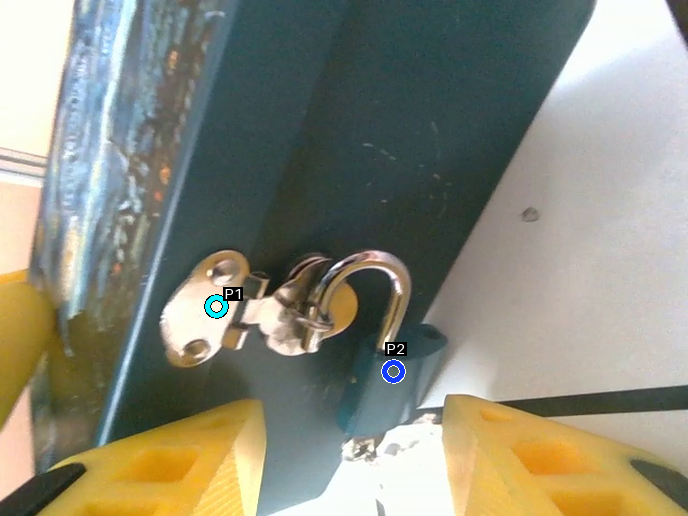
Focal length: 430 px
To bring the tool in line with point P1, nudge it left.
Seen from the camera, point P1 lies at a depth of 7.2 cm.
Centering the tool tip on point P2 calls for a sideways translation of 0.9 cm to the right.
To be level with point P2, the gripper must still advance 1.0 cm.
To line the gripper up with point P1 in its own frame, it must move 3.4 cm up.
